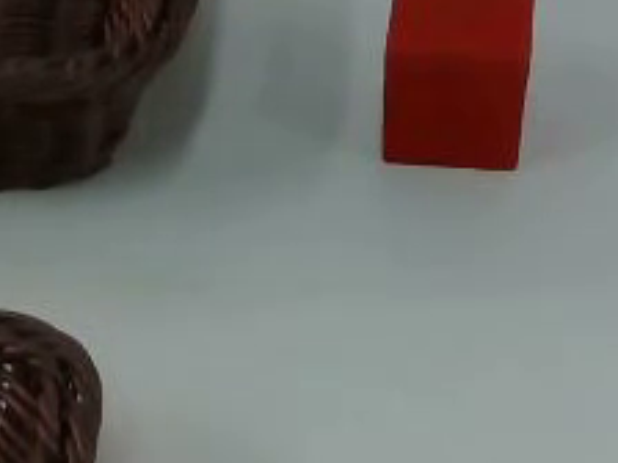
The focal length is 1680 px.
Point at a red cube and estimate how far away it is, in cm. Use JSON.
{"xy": [459, 20], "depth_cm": 57.2}
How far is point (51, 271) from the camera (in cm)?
56.9
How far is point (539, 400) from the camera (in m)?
0.53
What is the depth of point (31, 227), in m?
0.58
